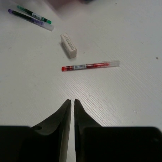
Is the small grey-white eraser block located at (68,45)'s width under 1.4 inches? (yes/no)
Answer: yes
the depth at the small grey-white eraser block located at (68,45)?
Answer: 12.7 inches
Tell me the actual length of the small grey-white eraser block located at (68,45).
Answer: 2.4 inches
